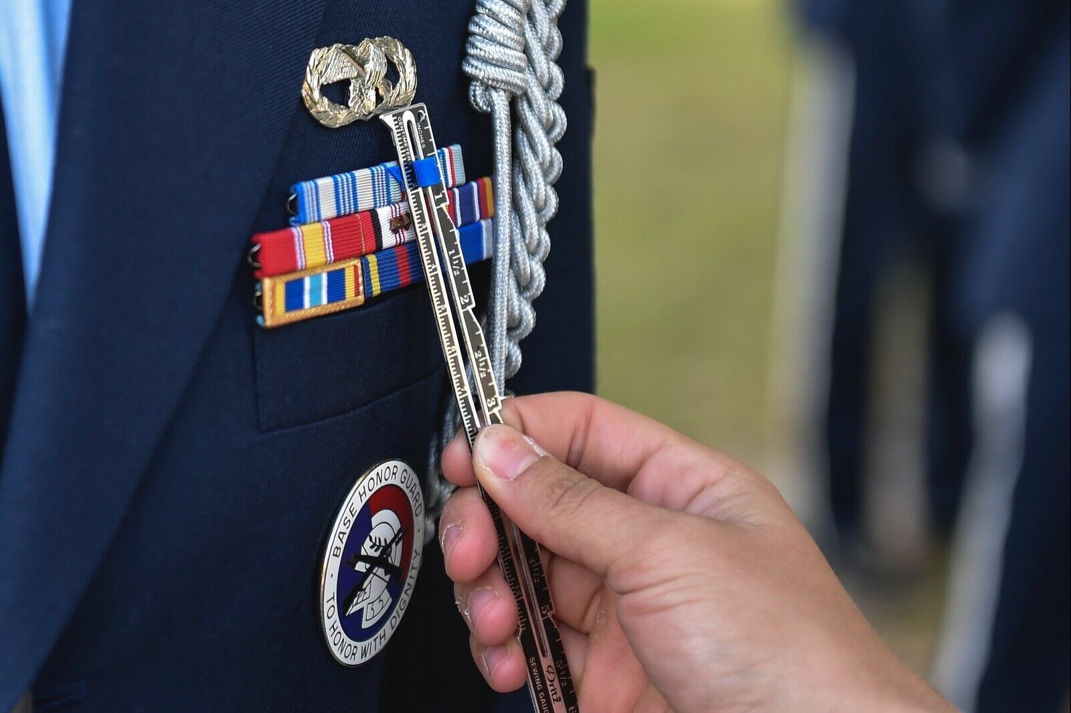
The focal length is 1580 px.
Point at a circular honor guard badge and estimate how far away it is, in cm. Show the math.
Location: (372, 561)
Endpoints: (346, 664), (397, 460)
Size in pixels = sqrt((397 - 346)^2 + (664 - 460)^2) = 210 px
Actual size ≈ 5.1 cm
Distance from the camera = focal length * actual size / size in pixels = 1580 * 5.1 / 210 = 38.4 cm
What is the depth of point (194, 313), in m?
0.34
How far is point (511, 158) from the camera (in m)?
0.39
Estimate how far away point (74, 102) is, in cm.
31.8
